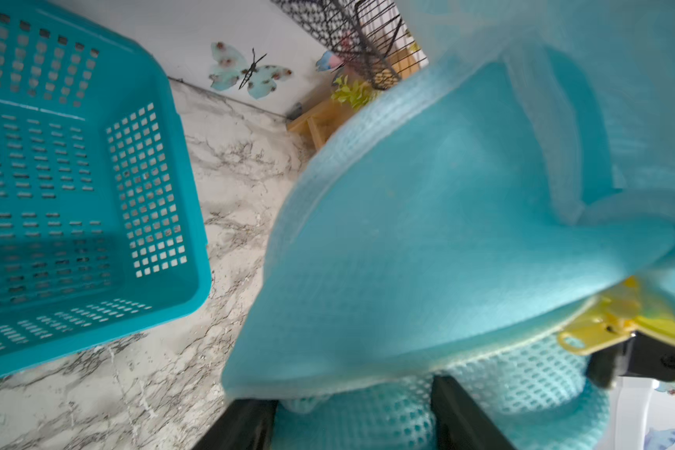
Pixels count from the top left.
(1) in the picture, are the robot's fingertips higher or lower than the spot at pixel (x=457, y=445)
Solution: Higher
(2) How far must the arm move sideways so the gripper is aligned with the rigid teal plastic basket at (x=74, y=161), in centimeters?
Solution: 30.0 centimeters to the left
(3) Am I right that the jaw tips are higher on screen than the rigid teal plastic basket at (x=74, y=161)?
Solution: No
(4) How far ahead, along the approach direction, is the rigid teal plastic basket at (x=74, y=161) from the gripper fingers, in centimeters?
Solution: Around 22.8 centimeters
